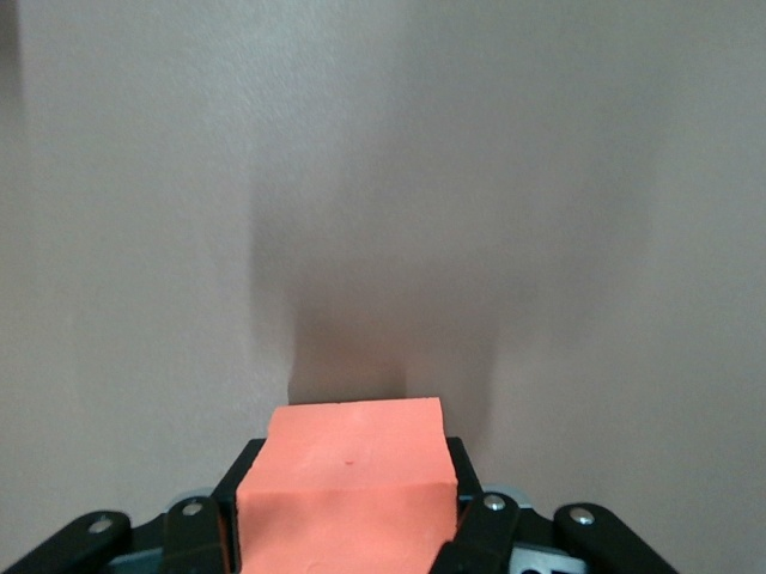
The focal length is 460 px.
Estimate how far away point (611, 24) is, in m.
0.161
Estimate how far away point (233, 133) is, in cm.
16.6
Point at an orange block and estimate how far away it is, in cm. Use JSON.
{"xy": [350, 487], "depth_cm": 11.9}
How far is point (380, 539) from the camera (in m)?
0.118
